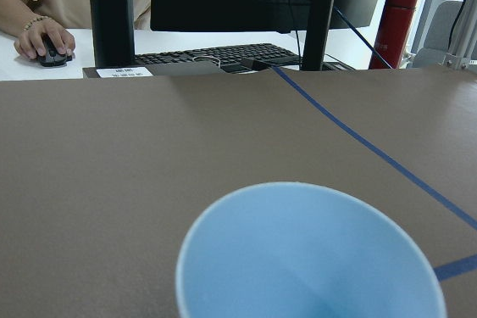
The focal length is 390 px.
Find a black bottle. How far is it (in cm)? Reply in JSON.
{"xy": [112, 5], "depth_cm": 65.2}
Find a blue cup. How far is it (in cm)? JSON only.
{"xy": [323, 273], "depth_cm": 18.6}
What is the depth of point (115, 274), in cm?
23.2
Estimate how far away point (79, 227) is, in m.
0.263
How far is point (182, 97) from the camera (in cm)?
48.7
